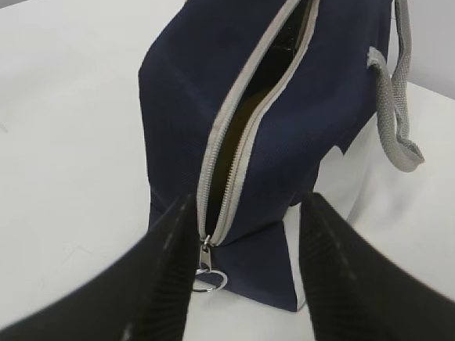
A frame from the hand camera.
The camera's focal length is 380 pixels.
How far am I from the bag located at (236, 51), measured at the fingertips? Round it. ~13 cm.
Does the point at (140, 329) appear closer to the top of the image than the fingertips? No.
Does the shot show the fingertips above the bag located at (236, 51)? No.
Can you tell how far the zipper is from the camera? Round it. ~20 cm.
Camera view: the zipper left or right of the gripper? Left.
